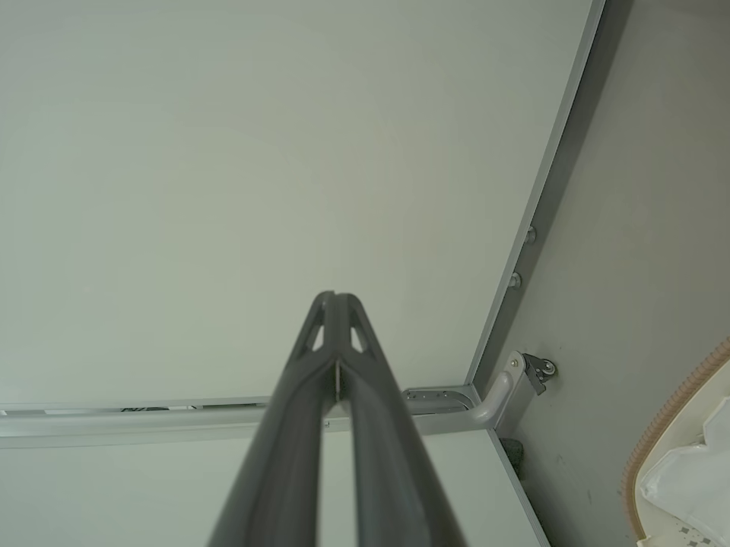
### The spot at pixel (123,121) or the spot at pixel (598,58), farther from camera?
the spot at pixel (598,58)

### The spot at pixel (514,308) or the spot at pixel (254,224), farther from camera?
the spot at pixel (514,308)

### distance camera the spot at pixel (64,221)
Give it in centimeters.
about 54.2 cm

### Need depth of the spot at pixel (220,260) from the camera. Give it in centimeters.
about 64.1 cm

### What depth would a depth sensor at the camera report for the spot at pixel (396,142)? Give it in centimeters.
about 58.7 cm

### what is distance between the spot at pixel (64,221) and the spot at pixel (123,121)
Give it in centimeters.
about 19.8 cm

